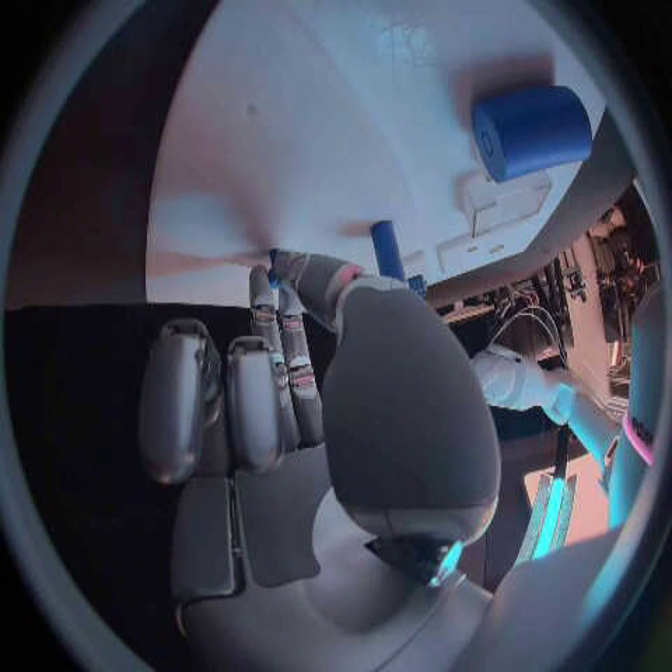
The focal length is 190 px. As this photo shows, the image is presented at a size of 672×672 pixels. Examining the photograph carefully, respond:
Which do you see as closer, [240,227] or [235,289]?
[240,227]

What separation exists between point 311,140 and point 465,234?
18.2 cm

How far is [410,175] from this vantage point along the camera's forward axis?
0.090m

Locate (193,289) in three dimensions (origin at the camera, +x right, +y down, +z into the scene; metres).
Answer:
(-0.134, -0.035, 0.151)

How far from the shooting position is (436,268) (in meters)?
0.233

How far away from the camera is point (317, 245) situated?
0.437 feet

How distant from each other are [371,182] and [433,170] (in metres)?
0.040

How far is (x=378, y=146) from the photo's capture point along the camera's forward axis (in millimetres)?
70

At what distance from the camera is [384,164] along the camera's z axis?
0.080 m

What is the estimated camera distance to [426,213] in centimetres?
12.5

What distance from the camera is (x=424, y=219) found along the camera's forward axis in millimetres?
132

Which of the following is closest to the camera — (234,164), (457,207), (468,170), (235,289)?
(234,164)

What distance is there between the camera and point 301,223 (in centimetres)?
10.7

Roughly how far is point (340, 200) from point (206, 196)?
71 mm

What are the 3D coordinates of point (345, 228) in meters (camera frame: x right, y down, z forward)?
(0.009, -0.059, 0.123)

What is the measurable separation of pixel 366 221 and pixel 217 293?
0.158 meters

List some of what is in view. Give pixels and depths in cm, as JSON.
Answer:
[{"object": "small blue peg", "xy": [385, 249], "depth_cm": 11.1}]

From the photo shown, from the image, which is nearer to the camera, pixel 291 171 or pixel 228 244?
pixel 291 171
